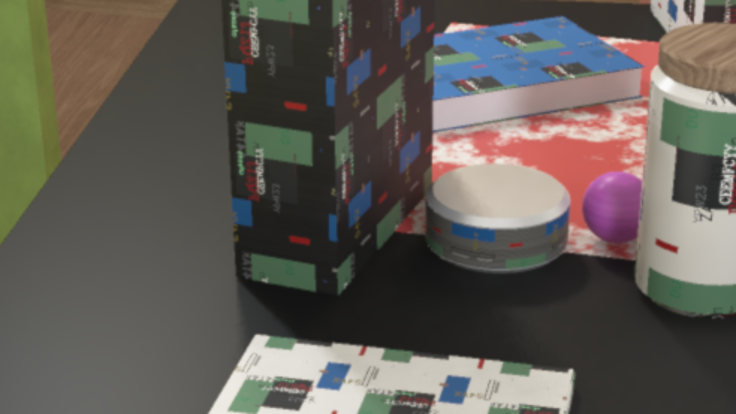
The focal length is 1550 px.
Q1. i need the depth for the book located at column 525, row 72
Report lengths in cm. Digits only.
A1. 110.9

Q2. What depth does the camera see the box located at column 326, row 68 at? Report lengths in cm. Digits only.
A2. 80.3

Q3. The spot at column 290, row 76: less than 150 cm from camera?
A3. yep

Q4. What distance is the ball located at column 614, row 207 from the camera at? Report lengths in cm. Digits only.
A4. 89.2

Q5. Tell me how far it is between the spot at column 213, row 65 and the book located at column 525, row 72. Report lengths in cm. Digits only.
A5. 24.7

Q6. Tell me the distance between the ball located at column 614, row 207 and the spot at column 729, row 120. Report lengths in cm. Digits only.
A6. 12.9

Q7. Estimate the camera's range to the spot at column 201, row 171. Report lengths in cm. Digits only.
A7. 101.5

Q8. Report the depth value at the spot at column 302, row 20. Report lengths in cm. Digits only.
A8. 79.7

